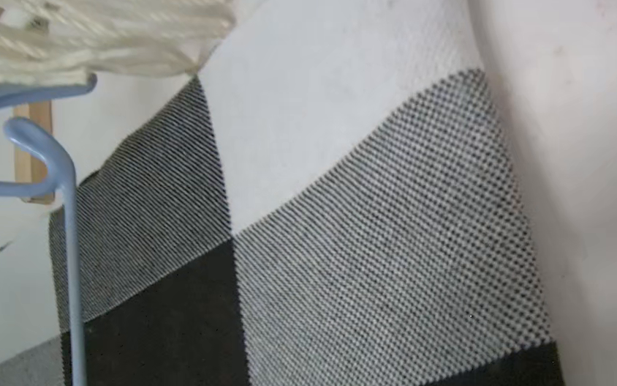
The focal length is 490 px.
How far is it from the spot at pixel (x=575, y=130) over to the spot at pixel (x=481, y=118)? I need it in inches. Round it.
I get 1 in.

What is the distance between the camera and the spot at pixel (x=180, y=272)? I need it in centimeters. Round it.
Its depth is about 24 cm.

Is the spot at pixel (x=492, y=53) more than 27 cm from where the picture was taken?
no

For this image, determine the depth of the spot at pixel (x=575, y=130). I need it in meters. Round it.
The depth is 0.12 m.

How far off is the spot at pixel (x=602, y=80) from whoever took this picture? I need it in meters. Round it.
The depth is 0.12 m.

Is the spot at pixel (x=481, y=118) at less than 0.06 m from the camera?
no

